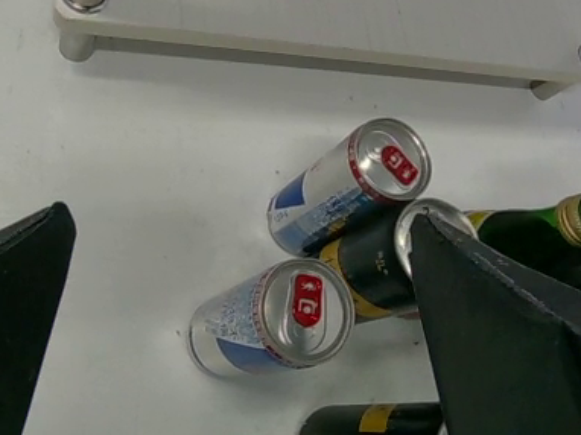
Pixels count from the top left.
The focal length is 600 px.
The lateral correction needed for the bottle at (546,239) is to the right.
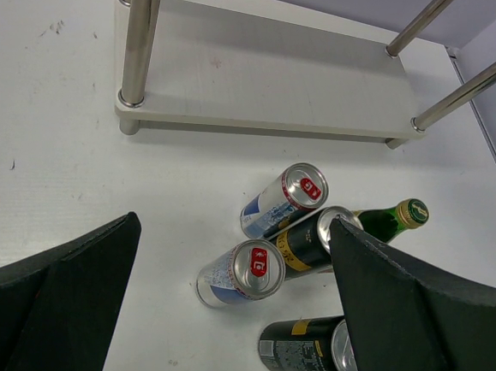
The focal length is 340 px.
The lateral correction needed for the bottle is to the right.
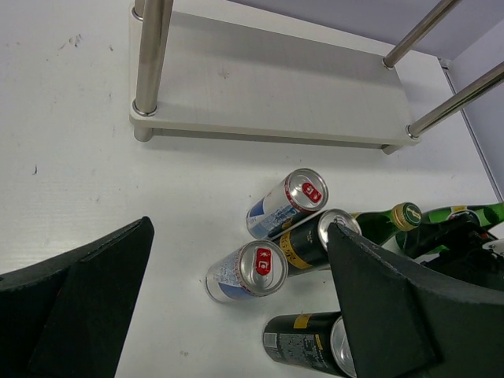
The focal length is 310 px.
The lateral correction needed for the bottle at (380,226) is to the right.
